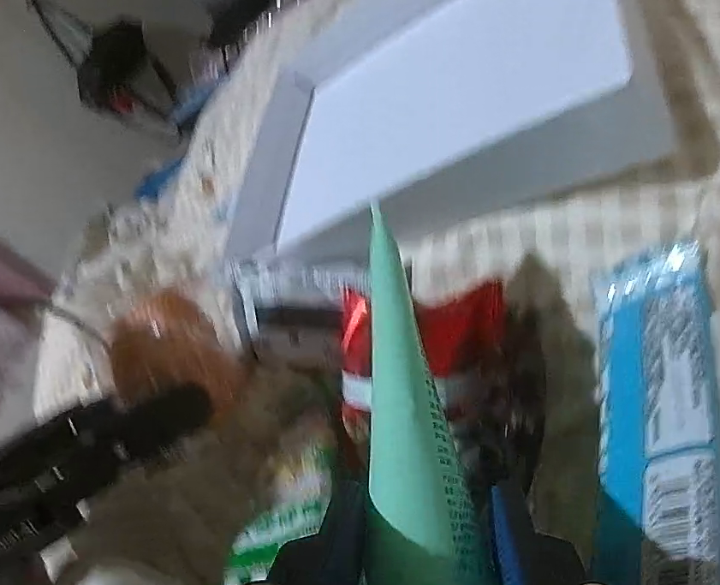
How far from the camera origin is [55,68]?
148.3 centimetres

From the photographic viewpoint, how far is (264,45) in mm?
493

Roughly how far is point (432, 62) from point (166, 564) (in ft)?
0.971

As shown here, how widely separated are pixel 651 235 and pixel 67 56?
6.333 feet

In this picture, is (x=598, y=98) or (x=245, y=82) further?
(x=245, y=82)

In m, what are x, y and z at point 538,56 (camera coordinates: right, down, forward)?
(0.081, -0.115, 0.224)

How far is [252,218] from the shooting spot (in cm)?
35.2

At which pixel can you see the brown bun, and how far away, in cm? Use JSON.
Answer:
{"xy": [170, 344], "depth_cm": 19.8}

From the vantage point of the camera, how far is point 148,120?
1.665 meters

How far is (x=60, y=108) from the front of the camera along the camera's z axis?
151.0 centimetres

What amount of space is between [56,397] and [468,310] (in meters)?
0.617

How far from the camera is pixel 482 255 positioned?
0.704ft

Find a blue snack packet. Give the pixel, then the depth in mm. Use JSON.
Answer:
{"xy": [667, 408], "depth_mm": 117}

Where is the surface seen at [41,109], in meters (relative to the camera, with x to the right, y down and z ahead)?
(-1.076, -0.638, 1.464)

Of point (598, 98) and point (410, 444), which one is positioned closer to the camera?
point (410, 444)

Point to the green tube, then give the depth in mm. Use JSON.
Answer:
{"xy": [414, 451], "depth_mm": 109}

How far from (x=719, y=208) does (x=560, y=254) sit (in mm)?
64

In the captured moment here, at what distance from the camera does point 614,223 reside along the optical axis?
17.6 cm

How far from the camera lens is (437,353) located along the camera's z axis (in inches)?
7.59
